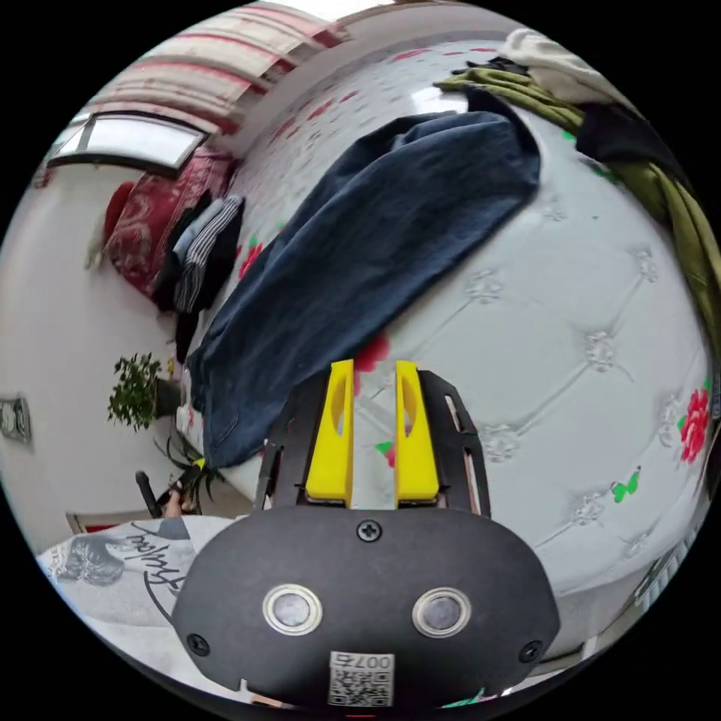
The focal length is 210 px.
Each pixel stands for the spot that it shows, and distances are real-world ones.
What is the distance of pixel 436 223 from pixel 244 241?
0.594 m

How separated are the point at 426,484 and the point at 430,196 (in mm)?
251

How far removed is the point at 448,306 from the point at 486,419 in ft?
0.336

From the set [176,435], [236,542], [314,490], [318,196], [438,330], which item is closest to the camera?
[236,542]

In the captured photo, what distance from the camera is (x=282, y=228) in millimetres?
374

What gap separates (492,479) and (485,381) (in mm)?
84

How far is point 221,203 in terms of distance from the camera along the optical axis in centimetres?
49.5

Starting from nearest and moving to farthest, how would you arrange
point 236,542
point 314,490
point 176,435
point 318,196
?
1. point 236,542
2. point 314,490
3. point 318,196
4. point 176,435

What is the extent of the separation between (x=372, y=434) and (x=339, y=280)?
17.9 cm

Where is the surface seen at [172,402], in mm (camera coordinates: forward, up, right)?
(775, -157, -921)

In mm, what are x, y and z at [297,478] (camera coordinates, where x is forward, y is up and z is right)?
(63, -36, -22)

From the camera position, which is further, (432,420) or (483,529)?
(432,420)

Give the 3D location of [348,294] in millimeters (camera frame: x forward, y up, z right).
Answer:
(234, 87, -16)

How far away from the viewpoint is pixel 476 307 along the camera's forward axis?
162 millimetres

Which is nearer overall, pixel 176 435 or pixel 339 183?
pixel 339 183

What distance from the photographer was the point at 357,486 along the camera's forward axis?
0.219 metres

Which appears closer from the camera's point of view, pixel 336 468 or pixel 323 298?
pixel 336 468

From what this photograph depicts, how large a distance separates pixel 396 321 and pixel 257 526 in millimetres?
197

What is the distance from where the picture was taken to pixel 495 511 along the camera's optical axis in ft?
0.453

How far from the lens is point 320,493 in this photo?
2.34 inches

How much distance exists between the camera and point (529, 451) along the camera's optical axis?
129mm

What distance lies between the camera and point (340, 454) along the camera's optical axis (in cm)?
7.1

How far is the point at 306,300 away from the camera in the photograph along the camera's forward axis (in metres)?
0.267
